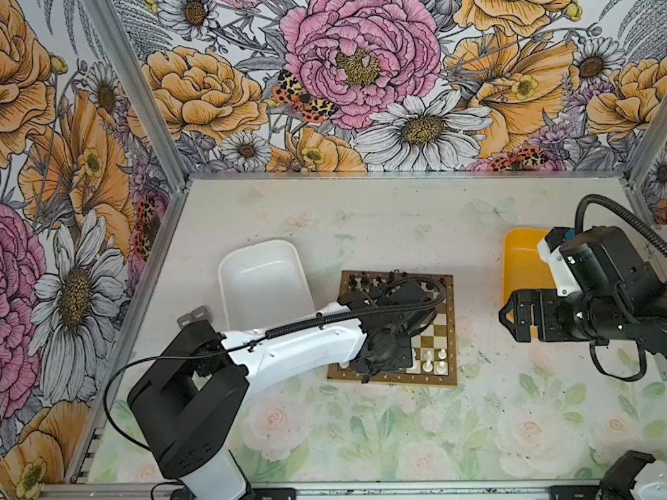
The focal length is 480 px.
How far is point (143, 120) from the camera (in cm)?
110.3
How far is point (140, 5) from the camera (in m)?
0.947
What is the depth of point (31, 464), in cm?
75.5
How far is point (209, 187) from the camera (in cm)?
124.3
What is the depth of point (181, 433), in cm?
44.7
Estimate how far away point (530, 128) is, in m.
1.192
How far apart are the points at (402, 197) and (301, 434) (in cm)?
60.3
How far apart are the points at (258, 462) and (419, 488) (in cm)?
27.2
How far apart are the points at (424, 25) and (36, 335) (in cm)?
89.5
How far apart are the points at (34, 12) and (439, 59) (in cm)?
73.6
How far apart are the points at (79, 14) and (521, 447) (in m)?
1.115
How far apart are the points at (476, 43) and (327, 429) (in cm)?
81.9
